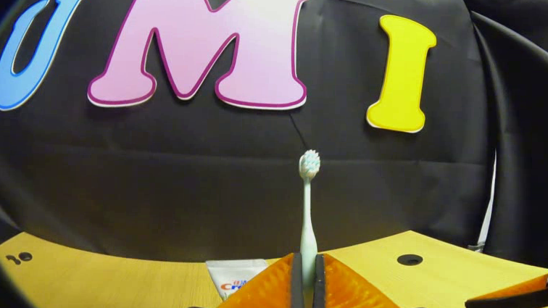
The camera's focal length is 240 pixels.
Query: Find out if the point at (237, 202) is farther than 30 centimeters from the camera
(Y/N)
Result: Y
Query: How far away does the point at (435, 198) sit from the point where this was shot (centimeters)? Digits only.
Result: 51.3
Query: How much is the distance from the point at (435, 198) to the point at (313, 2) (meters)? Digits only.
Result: 0.634
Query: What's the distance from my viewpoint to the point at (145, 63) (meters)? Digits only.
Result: 0.311
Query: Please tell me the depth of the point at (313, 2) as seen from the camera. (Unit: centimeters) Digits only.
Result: 38.4
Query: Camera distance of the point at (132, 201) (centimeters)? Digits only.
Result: 34.4
